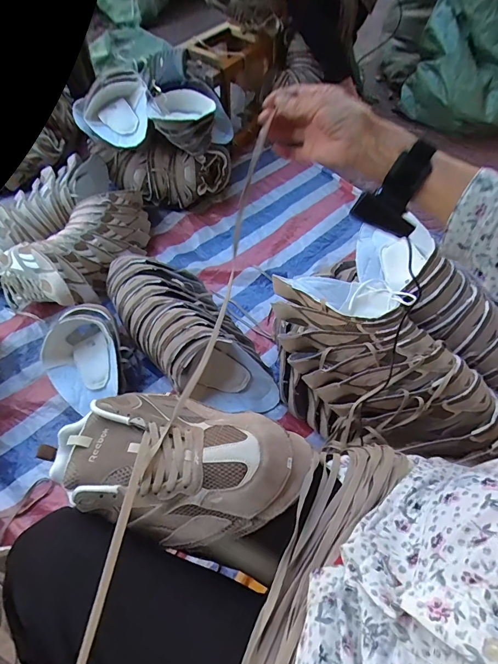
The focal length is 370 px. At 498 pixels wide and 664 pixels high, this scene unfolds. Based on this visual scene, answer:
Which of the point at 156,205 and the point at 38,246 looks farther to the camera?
the point at 156,205

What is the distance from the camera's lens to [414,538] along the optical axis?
0.283m

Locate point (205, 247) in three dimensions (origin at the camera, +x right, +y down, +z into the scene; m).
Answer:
(-0.146, -0.286, 1.245)

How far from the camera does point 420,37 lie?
201.5 cm

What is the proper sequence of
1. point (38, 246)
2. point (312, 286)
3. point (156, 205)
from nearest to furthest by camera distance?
point (312, 286) → point (38, 246) → point (156, 205)

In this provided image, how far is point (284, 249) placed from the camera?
122.9 cm

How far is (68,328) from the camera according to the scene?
3.113 feet

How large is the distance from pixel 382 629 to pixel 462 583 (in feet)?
0.220

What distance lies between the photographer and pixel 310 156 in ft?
1.529

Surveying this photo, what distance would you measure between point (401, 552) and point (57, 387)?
82.5cm

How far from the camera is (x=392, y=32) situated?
2053 mm

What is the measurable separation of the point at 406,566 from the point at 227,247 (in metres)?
1.089

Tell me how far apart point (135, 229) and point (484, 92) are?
2270 millimetres

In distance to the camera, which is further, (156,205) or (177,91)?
(156,205)

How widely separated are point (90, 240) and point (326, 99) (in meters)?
0.826

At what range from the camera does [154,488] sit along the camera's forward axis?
1.181ft

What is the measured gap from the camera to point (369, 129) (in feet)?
1.281

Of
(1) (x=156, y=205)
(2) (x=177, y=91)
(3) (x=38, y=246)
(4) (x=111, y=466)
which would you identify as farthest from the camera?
(1) (x=156, y=205)

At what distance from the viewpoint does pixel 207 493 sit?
0.368 metres

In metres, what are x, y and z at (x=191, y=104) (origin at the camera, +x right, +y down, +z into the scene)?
(-0.186, -0.739, 1.191)

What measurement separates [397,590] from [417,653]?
37 millimetres

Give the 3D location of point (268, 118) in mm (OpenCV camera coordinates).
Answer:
(24, -263, 451)
